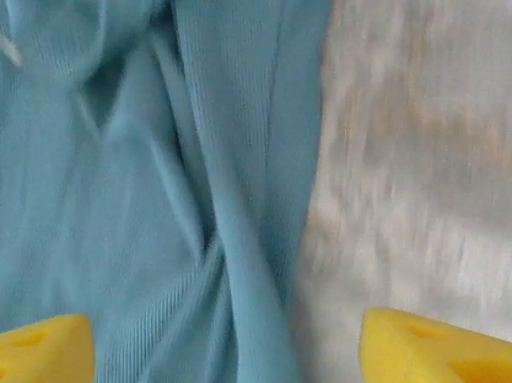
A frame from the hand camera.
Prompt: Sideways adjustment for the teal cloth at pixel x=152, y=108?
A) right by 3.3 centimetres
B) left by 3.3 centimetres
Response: B

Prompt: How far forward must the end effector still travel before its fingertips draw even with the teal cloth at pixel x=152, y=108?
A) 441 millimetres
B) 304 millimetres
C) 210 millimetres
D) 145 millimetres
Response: D

